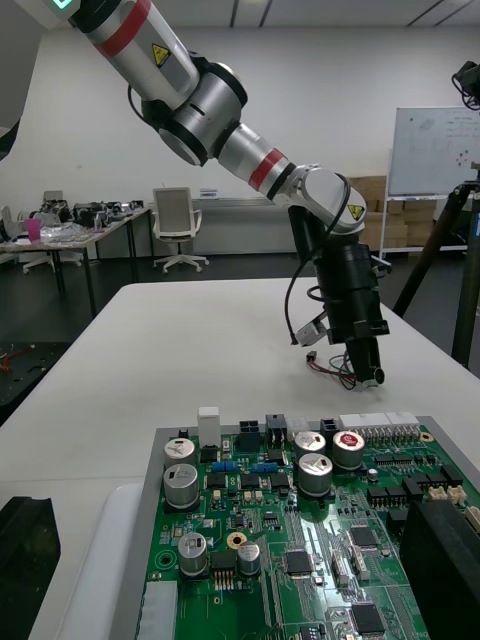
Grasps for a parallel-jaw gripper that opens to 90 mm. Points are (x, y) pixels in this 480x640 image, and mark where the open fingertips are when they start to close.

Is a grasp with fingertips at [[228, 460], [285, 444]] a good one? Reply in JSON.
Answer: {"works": false, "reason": "misses"}

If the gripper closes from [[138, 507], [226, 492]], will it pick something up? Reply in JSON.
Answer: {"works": true}

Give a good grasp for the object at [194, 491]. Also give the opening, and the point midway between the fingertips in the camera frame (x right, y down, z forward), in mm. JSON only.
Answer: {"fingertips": [[144, 498], [219, 486]], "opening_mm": 40, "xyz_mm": [-27, 91, 207]}

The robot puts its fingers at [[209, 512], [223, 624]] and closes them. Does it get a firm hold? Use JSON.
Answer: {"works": true}

